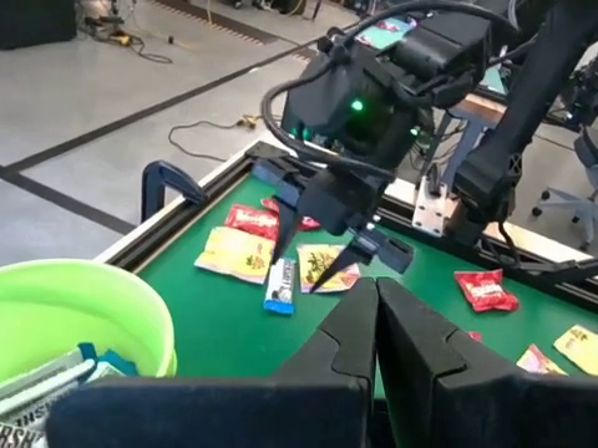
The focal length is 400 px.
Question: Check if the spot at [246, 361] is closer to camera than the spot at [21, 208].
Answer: Yep

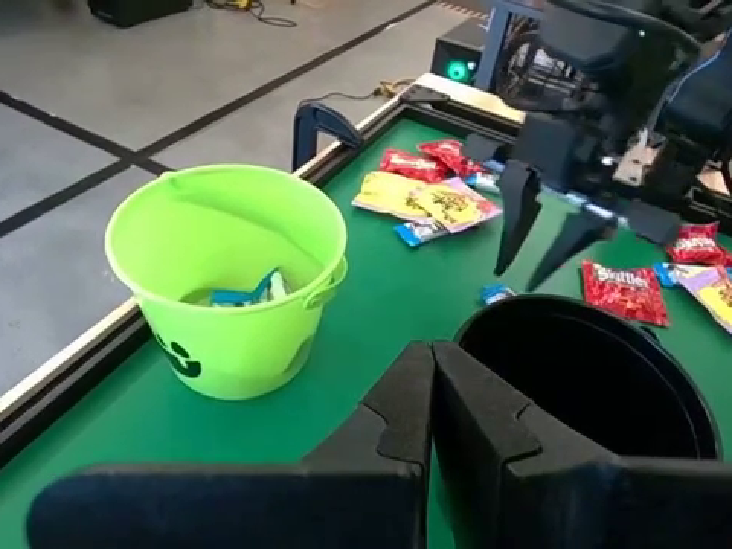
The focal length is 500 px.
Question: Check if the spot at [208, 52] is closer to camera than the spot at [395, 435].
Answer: Nope

